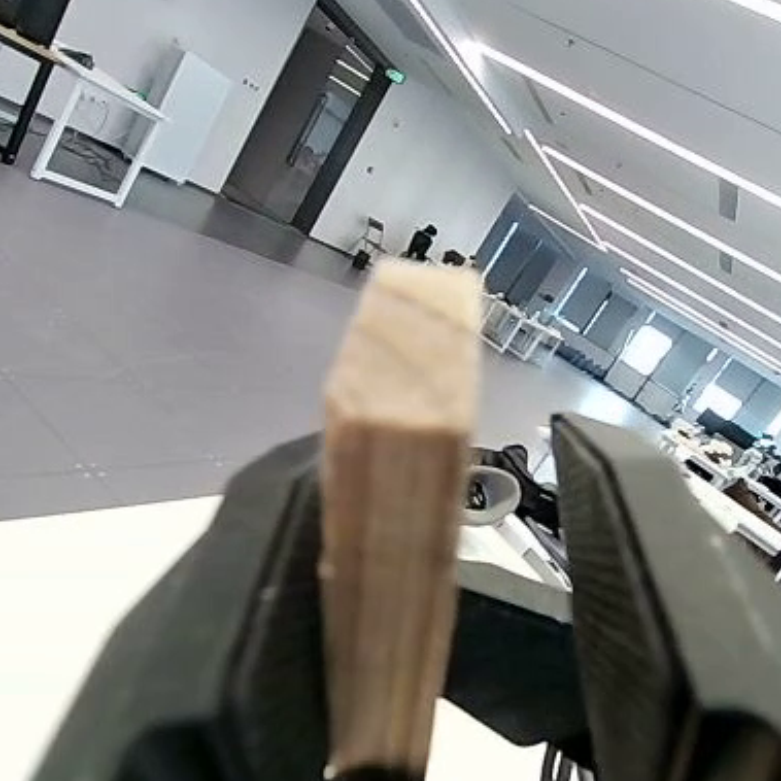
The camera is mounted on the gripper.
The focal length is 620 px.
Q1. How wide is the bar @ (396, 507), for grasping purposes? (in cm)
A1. 1.6cm

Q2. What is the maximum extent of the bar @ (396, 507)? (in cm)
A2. 7.1cm

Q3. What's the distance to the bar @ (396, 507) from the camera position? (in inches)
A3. 2.9in

